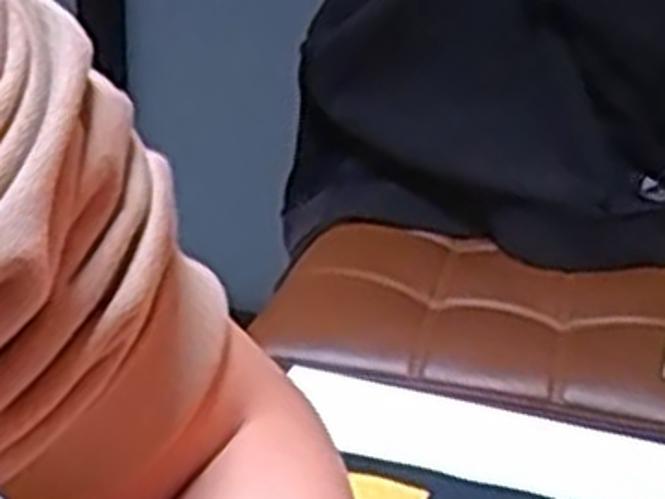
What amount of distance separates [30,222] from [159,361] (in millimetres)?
70

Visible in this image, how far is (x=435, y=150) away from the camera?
4.261 feet

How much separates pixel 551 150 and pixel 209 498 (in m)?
1.02

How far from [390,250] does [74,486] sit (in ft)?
3.30

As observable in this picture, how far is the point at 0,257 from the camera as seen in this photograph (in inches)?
9.48

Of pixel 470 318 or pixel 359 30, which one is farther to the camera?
pixel 359 30

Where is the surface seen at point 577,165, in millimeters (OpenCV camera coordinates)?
(260, -89, 1296)

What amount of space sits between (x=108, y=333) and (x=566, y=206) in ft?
3.38

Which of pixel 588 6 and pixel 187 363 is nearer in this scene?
pixel 187 363

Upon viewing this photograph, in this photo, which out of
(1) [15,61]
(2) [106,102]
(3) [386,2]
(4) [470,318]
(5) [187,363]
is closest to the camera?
(1) [15,61]

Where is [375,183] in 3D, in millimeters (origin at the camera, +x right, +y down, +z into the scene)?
(48, -72, 1355)

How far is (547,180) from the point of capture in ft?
4.24

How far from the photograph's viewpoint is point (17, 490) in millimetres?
324

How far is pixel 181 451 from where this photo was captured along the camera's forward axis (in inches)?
12.50

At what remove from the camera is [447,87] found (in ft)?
4.24

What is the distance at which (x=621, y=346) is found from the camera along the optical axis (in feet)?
3.85

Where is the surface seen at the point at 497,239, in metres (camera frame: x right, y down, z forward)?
(0.175, -0.011, 1.300)

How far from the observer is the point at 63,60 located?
27.0 centimetres

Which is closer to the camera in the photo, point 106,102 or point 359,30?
point 106,102

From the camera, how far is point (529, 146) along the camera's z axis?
1.29 meters

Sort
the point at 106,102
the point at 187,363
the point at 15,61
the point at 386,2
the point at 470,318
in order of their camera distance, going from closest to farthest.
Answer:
the point at 15,61 < the point at 106,102 < the point at 187,363 < the point at 470,318 < the point at 386,2

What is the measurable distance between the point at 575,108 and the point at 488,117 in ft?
0.32

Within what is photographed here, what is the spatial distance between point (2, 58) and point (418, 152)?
1.05 meters
